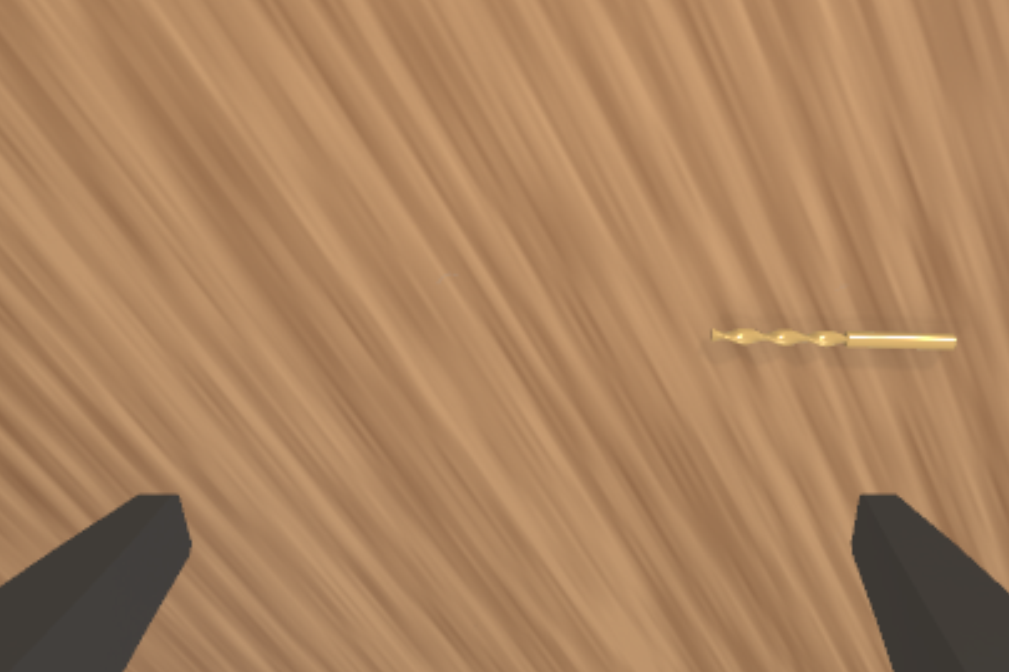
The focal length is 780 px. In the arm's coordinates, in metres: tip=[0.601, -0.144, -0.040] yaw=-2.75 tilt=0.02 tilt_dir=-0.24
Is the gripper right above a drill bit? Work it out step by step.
Drill bit: pixel (845, 339)
Where the gripper would land: (551, 340)
Error right in the image ≈ 0.059 m
Error up in the image ≈ 0.002 m
Image right, in the arm's axes = (cos(yaw), sin(yaw)) = (cos(-2.75), sin(-2.75)) = (-0.924, -0.382)
Image up, in the arm's axes = (-sin(yaw), cos(yaw)) = (0.382, -0.924)
Move = error right × image right + error up × image up = 0.059 × (-0.924, -0.382) + 0.002 × (0.382, -0.924) = (-0.054, -0.024) m
Goal = tip + move = (0.601, -0.144) + (-0.054, -0.024) = (0.547, -0.168) m
Distance to move = √((-0.054)² + (-0.024)²) = 0.059 m
Lined up (within 0.02 m)? 0.059 ≥ 0.02, so no
